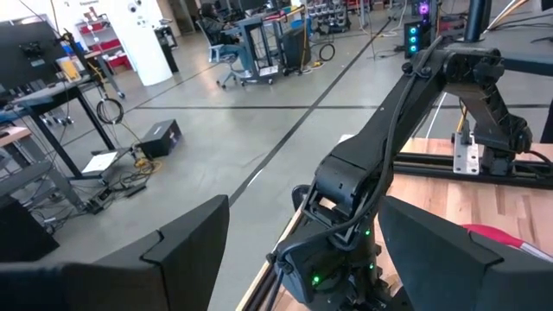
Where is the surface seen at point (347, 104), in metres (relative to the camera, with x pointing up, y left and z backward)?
(0.579, -0.750, -3.052)

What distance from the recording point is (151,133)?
3189 mm

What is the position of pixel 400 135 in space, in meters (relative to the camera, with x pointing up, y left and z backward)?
(0.026, -0.141, -0.323)

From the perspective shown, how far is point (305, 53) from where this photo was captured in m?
4.380

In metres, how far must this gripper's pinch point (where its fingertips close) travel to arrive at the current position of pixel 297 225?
0.537

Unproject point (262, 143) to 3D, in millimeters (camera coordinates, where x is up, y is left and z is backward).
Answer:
(142, 168, -2808)

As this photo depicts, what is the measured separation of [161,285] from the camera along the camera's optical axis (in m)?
0.058

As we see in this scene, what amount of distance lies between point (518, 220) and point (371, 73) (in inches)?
135.54

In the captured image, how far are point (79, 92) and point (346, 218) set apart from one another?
327.7 cm

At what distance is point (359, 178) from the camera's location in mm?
291

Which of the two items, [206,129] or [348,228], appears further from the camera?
[206,129]

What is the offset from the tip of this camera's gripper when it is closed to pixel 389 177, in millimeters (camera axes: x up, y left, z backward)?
(-2, -111, -198)

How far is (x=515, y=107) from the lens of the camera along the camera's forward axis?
231.6 cm

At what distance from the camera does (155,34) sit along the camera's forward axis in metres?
5.480

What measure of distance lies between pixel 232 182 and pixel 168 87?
3.760 meters

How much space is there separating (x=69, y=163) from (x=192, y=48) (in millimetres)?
4794

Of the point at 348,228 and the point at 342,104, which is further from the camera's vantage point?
the point at 342,104

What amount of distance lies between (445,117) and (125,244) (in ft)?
8.999

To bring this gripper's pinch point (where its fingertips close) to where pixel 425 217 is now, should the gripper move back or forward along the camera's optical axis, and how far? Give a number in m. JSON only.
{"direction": "back", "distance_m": 0.025}

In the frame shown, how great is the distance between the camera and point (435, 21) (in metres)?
3.571

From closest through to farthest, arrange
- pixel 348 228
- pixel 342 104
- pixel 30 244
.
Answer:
pixel 348 228 < pixel 30 244 < pixel 342 104

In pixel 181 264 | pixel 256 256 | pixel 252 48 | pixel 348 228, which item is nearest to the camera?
pixel 181 264

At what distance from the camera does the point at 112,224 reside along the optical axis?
2295 millimetres

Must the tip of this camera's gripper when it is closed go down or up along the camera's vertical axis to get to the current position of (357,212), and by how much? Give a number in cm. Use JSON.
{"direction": "down", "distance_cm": 3.9}

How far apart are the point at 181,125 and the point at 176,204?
1.661m

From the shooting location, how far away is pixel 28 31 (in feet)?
7.880

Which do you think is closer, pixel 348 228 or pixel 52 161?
pixel 348 228
